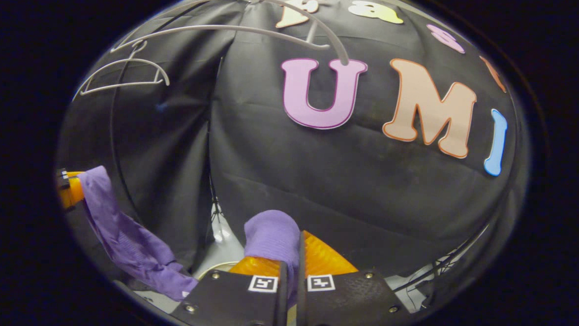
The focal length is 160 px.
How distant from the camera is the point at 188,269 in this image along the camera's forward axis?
33.17 inches

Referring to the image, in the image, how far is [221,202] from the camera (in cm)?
75.3

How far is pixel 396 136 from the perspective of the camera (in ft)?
1.247

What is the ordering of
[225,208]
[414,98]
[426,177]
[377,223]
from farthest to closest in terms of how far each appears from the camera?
1. [225,208]
2. [377,223]
3. [426,177]
4. [414,98]

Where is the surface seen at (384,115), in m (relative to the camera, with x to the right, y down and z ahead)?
(0.278, -0.160, 0.382)

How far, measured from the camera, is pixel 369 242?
45.8 cm

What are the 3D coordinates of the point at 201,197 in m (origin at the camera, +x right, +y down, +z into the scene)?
(-0.472, 0.205, 0.727)

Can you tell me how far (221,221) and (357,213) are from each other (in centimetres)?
104.3

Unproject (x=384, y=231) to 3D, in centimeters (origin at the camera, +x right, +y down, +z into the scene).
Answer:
(33.4, 27.0, 42.7)

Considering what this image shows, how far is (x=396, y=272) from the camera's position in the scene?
42.2 centimetres

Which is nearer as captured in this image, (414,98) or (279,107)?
(414,98)

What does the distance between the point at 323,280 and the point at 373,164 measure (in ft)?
1.436

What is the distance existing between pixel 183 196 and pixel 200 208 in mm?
169

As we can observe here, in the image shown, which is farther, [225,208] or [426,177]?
[225,208]

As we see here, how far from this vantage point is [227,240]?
113.8cm

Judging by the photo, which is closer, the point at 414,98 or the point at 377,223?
the point at 414,98

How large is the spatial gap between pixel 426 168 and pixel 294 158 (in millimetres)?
443

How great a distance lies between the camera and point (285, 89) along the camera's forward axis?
0.504 metres

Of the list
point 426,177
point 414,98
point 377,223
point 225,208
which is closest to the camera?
point 414,98

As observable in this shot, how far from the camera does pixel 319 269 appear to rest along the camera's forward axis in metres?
0.073

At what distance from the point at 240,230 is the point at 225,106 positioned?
70.5cm

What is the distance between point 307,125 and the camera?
49.0 centimetres

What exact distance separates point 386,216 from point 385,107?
0.391 meters
